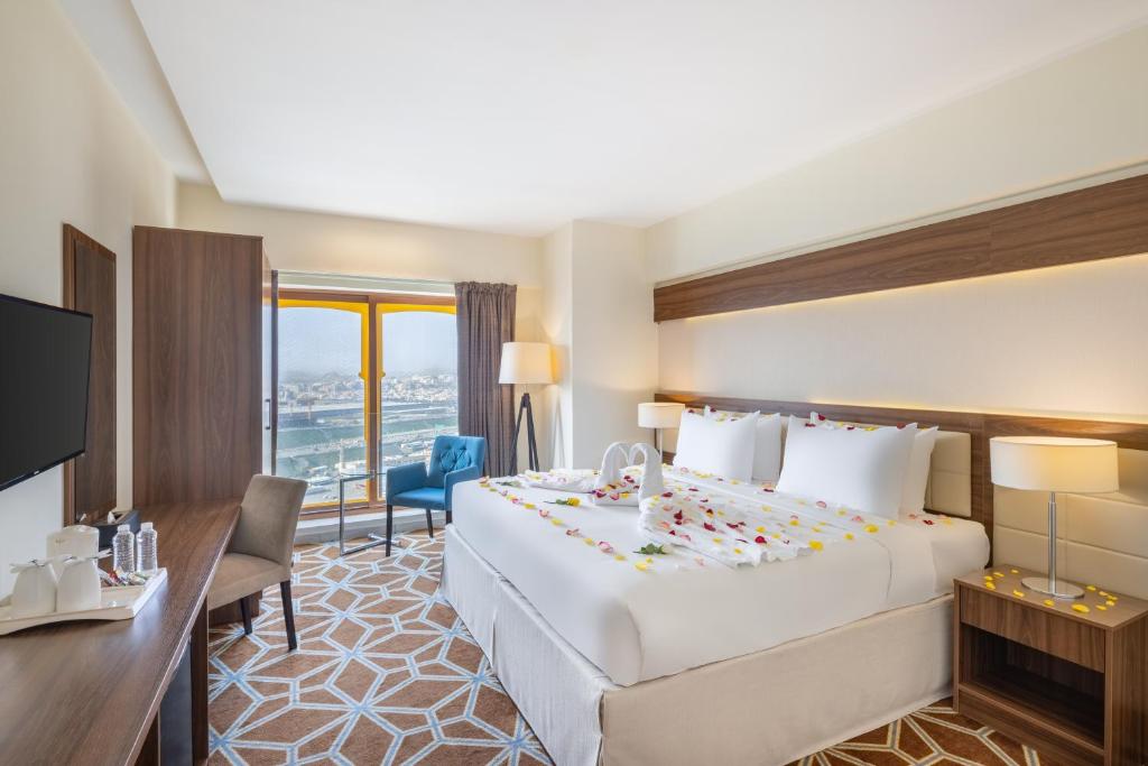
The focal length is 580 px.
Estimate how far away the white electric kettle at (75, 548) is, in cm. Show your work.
Edge pixels: (46, 550), (98, 550)
Actual span ≈ 15.9 cm
Span in the image = 98 - 46 = 52 px
Depth = focal length · actual span / span in the image = 580 · 15.9 / 52 = 177.3 cm
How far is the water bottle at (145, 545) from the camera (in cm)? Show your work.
Edge pixels: (149, 521), (150, 576)
Actual span ≈ 18.3 cm
Span in the image = √((150 - 149)² + (576 - 521)²) = 55 px
Depth = focal length · actual span / span in the image = 580 · 18.3 / 55 = 193.0 cm
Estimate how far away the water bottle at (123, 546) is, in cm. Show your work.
Edge pixels: (122, 524), (124, 574)
Actual span ≈ 16.4 cm
Span in the image = √((124 - 122)² + (574 - 524)²) = 50 px
Depth = focal length · actual span / span in the image = 580 · 16.4 / 50 = 190.2 cm
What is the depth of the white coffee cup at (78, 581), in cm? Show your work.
Edge pixels: (79, 557), (79, 611)
Actual span ≈ 14.8 cm
Span in the image = 611 - 557 = 54 px
Depth = focal length · actual span / span in the image = 580 · 14.8 / 54 = 159.0 cm
